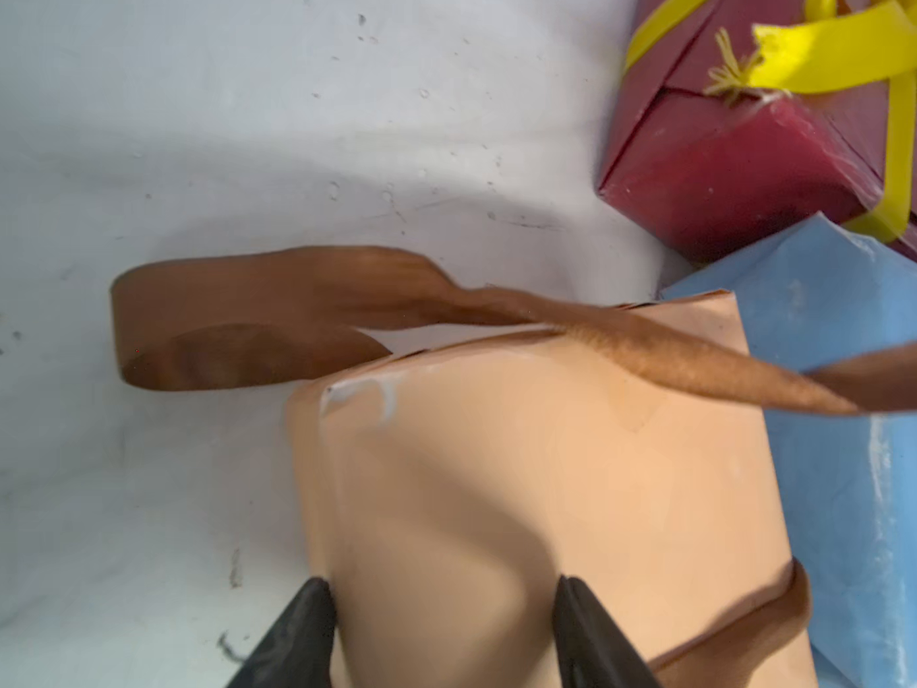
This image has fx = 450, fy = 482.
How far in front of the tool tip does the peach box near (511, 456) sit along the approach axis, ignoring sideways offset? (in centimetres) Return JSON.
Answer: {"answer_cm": 1.2}
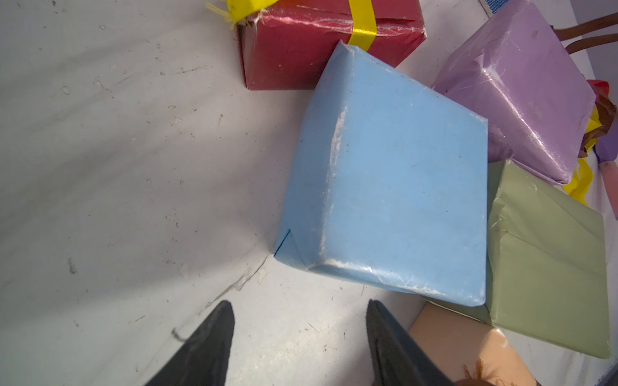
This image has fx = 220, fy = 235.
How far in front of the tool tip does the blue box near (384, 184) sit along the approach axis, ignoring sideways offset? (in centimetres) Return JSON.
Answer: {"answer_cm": 5.4}
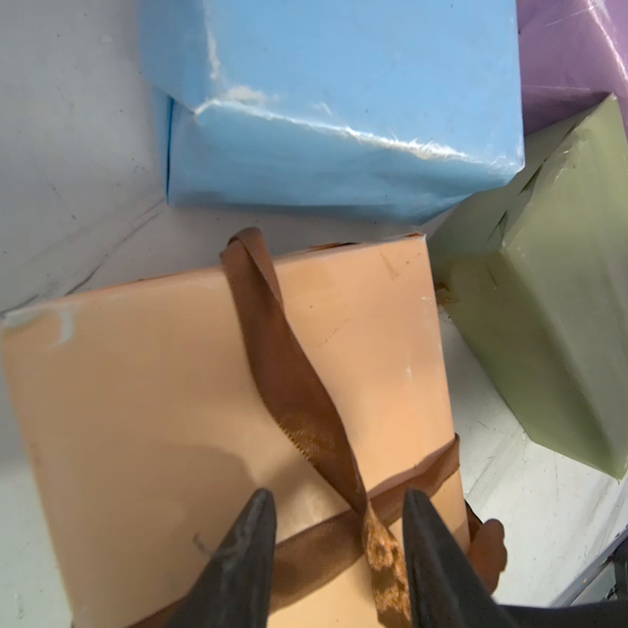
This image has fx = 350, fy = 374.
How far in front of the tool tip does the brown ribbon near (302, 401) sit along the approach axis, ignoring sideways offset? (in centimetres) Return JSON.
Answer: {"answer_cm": 1.7}
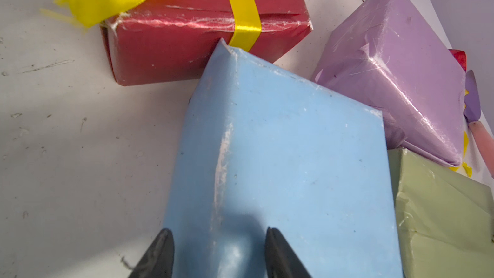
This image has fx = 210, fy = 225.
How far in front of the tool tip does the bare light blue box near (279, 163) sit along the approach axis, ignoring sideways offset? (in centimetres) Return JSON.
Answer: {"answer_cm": 2.4}
